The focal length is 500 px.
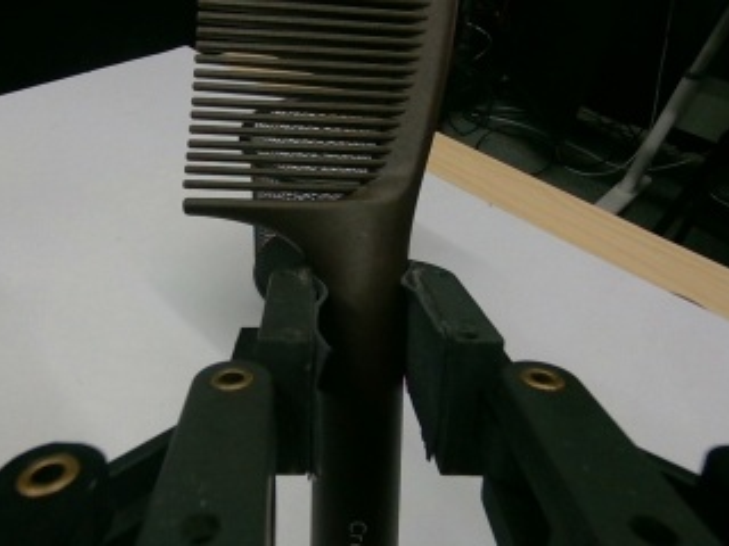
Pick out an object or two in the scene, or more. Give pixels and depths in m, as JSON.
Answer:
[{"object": "dark brown comb", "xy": [326, 103], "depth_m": 0.096}]

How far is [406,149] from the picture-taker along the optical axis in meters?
0.098

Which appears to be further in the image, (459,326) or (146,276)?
(146,276)

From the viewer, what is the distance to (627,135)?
1809 millimetres

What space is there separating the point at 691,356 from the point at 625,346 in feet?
0.123

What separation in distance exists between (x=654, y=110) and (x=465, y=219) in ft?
5.312

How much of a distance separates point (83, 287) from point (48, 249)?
48 mm

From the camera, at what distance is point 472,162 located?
473 mm

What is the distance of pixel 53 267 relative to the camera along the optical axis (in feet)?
0.964

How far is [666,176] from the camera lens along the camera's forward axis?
1718mm

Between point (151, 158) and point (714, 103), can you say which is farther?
point (714, 103)

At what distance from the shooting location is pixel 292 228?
94mm

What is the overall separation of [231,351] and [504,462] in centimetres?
21.8

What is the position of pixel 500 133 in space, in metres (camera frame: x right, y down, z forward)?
(0.482, -0.504, 1.827)

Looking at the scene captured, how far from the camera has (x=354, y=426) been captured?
0.095 meters

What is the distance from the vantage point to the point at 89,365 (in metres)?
0.249

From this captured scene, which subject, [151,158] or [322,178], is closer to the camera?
[322,178]

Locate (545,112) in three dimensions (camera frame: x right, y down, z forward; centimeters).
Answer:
(59.6, -53.3, 169.9)
